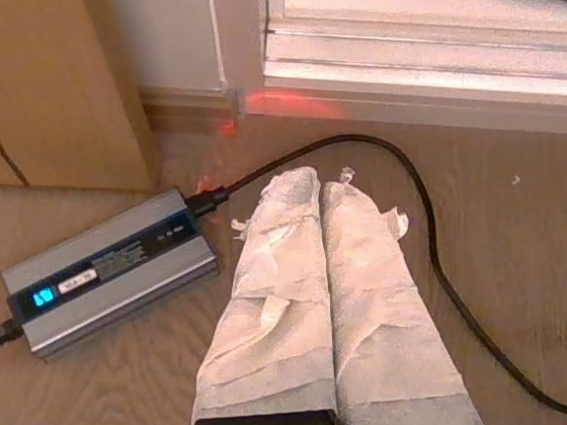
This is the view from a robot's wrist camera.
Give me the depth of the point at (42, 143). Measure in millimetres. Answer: Approx. 718 millimetres.
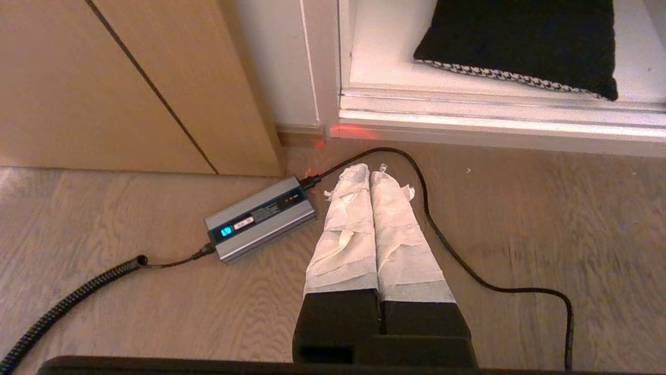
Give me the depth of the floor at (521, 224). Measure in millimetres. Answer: Approx. 769 millimetres.
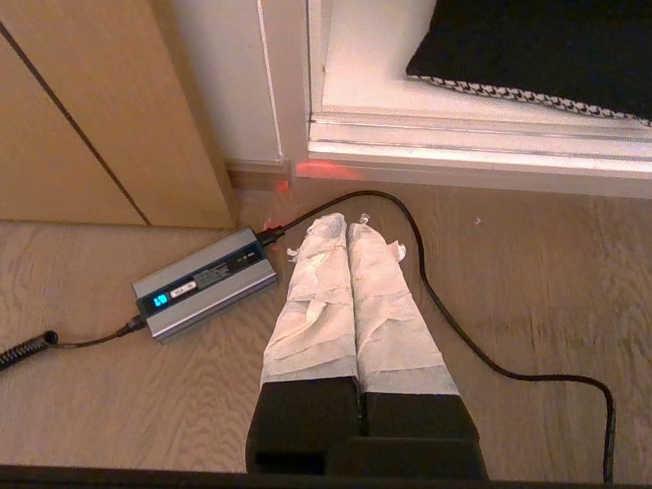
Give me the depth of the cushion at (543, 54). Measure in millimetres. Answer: Approx. 814 millimetres.
